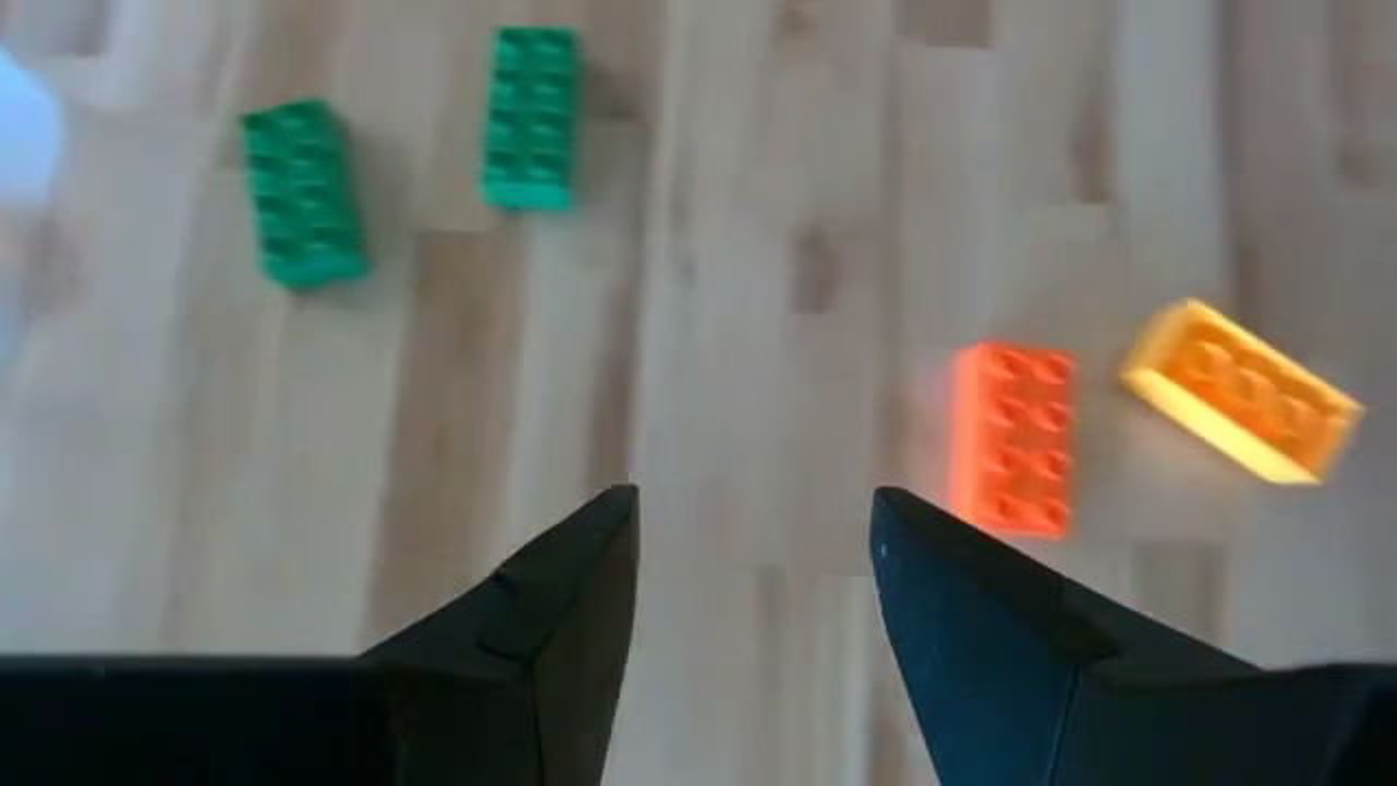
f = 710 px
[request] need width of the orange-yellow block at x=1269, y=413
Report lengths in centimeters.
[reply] 3.6 centimeters
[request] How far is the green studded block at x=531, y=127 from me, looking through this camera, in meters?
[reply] 0.251 meters
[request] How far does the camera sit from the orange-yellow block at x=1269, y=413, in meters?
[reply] 0.236 meters
